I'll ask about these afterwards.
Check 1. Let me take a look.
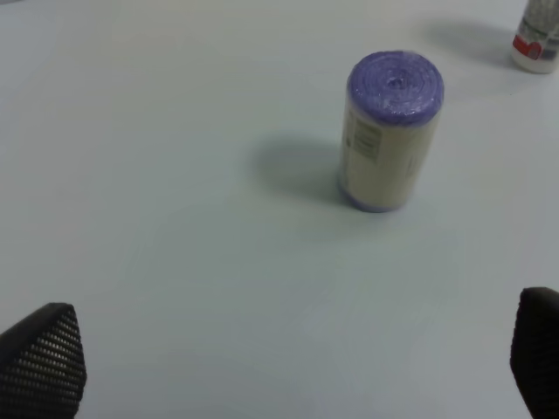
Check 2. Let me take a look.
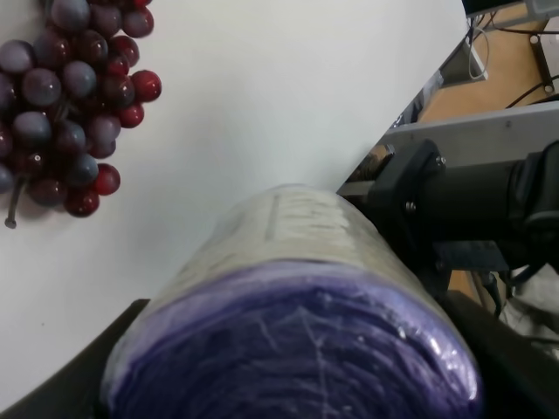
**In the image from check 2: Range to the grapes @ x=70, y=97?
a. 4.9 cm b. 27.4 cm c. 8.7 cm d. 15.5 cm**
b

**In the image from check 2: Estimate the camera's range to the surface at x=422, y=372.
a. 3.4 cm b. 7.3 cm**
b

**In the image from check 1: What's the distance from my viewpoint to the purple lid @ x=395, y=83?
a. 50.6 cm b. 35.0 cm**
b

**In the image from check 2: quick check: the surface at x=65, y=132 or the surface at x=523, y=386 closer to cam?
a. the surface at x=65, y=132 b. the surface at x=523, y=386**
b

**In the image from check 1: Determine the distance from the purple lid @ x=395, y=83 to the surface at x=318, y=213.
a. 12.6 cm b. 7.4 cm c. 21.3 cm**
a

